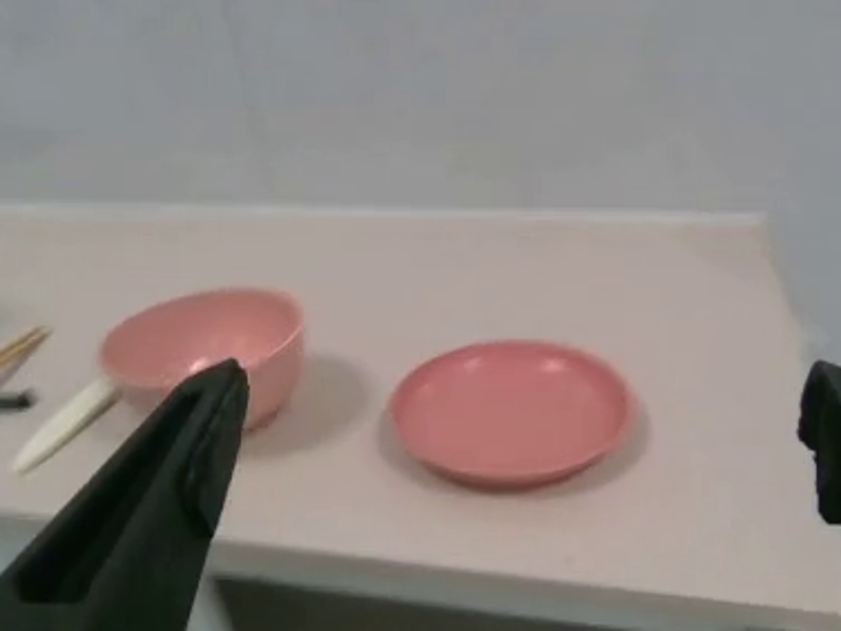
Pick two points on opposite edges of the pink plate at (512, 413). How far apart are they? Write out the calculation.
True size ≈ 16.6 cm
Endpoints: (391, 413), (630, 413)
Size in the image = 630 - 391 = 239 px
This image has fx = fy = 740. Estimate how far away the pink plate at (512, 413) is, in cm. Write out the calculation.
Distance = focal length · true size / size in the image = 740 · 16.6 / 239 = 51.4 cm
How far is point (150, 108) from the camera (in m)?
0.93
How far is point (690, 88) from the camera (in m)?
0.78
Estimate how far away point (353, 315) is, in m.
0.68
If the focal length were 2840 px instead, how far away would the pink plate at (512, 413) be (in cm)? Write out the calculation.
Distance = focal length · true size / size in the image = 2840 · 16.6 / 239 = 197.3 cm
